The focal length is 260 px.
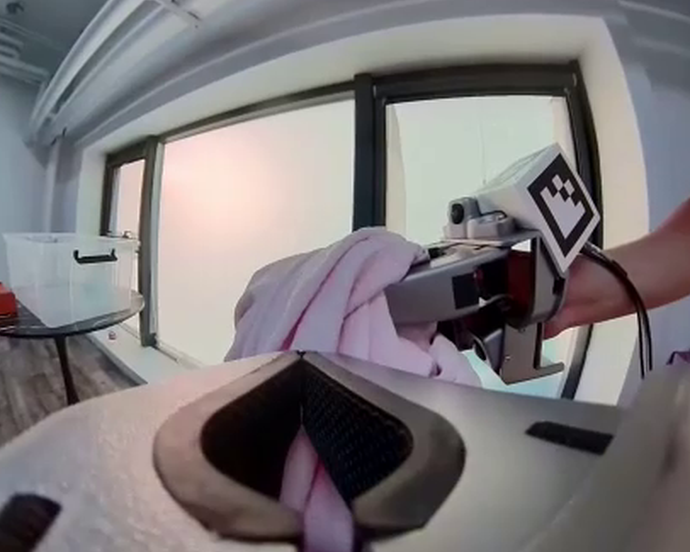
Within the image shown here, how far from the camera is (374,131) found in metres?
0.96

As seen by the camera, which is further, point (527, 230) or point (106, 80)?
point (106, 80)

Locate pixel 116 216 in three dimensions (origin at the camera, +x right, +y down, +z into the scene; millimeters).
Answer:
(-2208, -503, 1847)

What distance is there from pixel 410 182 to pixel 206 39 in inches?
46.56

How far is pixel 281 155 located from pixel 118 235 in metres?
1.93

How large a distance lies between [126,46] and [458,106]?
1.63m

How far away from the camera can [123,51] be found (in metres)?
0.68

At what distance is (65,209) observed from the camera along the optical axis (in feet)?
5.72

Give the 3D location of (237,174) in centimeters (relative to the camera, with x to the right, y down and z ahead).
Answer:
(-62.9, -59.4, 133.3)

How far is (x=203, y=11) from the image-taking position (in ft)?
1.96

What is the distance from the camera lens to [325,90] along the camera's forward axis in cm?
103.6

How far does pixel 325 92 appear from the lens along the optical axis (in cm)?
103.8

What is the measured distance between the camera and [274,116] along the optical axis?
1.20m

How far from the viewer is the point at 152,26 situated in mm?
594

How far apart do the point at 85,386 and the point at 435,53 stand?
2711mm

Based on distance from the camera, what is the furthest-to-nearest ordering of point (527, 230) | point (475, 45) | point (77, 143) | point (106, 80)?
1. point (77, 143)
2. point (106, 80)
3. point (475, 45)
4. point (527, 230)

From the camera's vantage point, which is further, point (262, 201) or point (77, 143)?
point (77, 143)

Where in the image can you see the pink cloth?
(327, 510)
